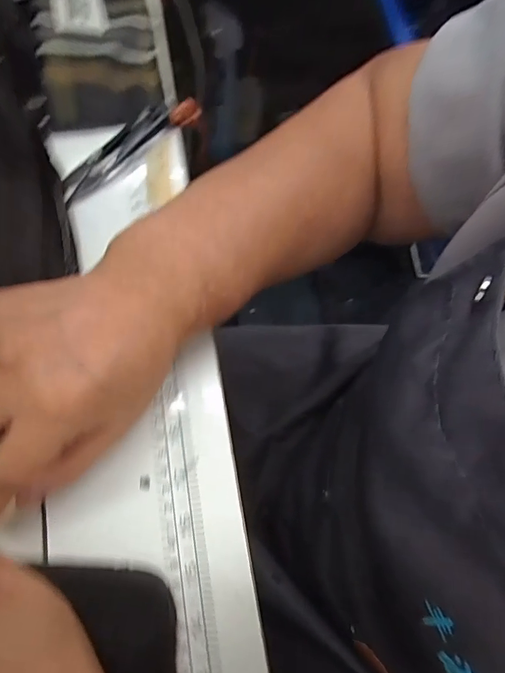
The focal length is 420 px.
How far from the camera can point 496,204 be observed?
0.778ft

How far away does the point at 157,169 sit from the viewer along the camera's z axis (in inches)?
11.97

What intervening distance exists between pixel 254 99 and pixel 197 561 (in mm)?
925

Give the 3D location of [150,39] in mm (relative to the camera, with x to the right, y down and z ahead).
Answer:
(-81, -216, 349)

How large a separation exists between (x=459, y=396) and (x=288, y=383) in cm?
23.0

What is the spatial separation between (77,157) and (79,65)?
0.070 meters

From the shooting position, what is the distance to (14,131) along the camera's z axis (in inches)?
8.90

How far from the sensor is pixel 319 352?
44.5 cm

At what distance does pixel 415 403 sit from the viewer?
0.215 m

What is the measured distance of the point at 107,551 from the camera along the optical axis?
18.9 cm

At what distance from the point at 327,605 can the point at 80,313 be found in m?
0.292

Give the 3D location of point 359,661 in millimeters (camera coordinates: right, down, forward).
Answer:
(79, 242, 284)

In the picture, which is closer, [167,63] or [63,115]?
[63,115]

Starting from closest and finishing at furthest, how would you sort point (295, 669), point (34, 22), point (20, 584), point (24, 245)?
point (20, 584) < point (24, 245) < point (295, 669) < point (34, 22)

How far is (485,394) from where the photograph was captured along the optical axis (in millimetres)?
179

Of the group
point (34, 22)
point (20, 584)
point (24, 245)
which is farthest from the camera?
point (34, 22)

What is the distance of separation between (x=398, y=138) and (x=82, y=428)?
24.5 cm

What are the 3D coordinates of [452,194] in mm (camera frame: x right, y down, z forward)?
(106, -72, 267)

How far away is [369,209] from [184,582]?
0.259 meters

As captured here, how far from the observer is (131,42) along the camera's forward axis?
34.2cm

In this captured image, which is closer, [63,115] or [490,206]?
[490,206]

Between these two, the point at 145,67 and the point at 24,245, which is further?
the point at 145,67

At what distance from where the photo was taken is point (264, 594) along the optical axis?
312 millimetres
